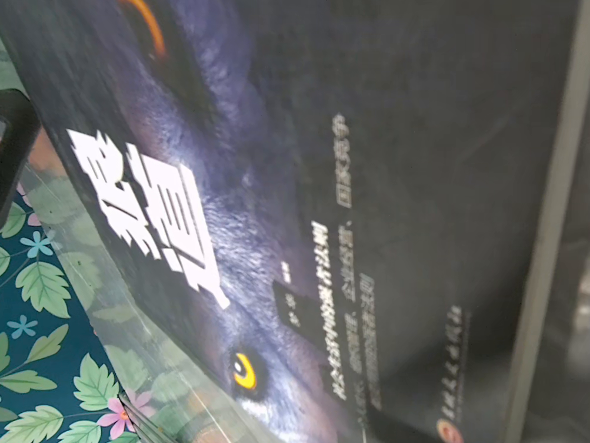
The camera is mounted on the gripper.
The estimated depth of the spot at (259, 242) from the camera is 9.9 cm.
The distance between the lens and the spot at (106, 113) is 14.7 cm.
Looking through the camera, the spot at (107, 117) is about 14.7 cm away.
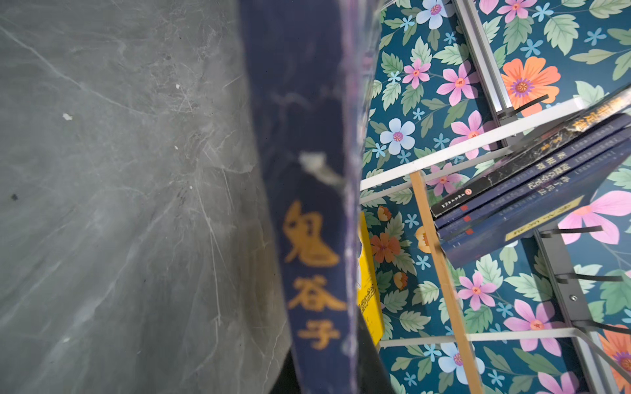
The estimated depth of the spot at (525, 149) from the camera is 22.0 cm.
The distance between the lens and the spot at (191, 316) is 20.7 cm.
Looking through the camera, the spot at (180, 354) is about 19.3 cm away.
